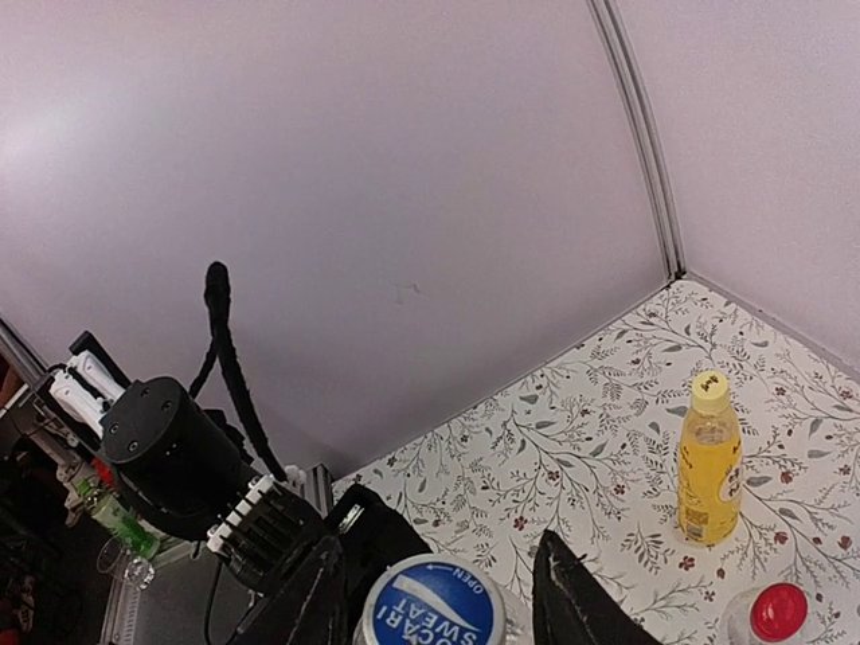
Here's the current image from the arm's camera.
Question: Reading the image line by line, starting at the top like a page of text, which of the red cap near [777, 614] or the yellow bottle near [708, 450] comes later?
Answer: the red cap

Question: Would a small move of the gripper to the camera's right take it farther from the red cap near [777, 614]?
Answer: no

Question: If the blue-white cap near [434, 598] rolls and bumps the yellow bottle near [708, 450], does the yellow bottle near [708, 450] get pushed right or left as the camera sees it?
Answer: right

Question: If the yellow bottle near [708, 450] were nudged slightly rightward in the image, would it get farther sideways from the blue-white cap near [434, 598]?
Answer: yes

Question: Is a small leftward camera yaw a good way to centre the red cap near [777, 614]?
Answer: no

